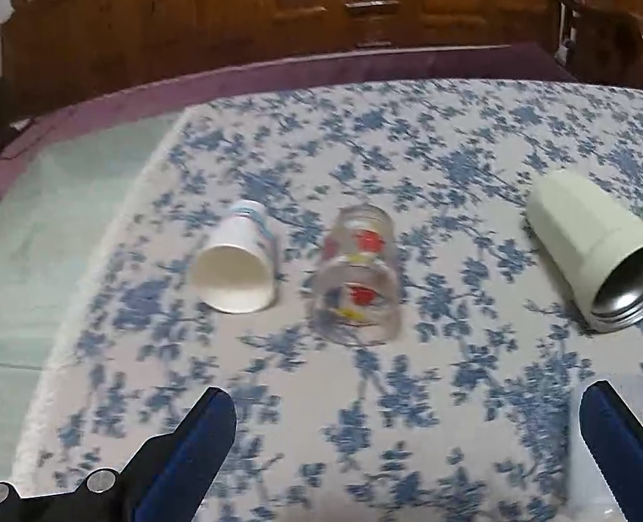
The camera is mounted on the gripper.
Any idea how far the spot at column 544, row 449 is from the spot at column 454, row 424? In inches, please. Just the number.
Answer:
2.5
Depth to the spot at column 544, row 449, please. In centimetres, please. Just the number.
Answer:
23.2
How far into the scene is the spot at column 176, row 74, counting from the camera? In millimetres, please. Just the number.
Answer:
1323
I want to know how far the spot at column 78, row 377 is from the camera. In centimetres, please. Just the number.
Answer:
33.5
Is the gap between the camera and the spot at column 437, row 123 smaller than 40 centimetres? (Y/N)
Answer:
N
